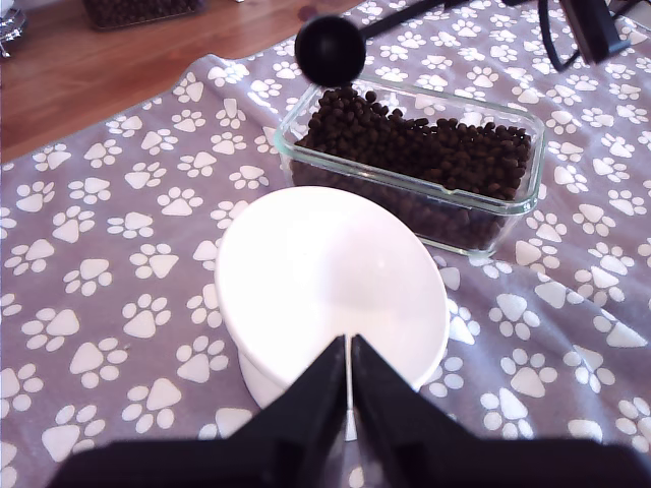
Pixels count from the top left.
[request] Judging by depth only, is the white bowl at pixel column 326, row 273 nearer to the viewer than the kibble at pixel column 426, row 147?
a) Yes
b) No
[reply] a)
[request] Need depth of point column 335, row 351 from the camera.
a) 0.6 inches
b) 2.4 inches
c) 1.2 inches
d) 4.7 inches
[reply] d)
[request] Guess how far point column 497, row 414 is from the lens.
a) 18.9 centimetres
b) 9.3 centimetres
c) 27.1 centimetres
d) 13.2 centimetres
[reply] c)
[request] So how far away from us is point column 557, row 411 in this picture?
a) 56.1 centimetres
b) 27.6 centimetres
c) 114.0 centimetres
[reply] b)
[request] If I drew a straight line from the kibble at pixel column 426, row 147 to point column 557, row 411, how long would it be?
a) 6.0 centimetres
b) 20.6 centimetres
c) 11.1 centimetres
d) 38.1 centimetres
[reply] b)
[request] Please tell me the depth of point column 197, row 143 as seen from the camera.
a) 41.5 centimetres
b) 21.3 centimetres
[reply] a)
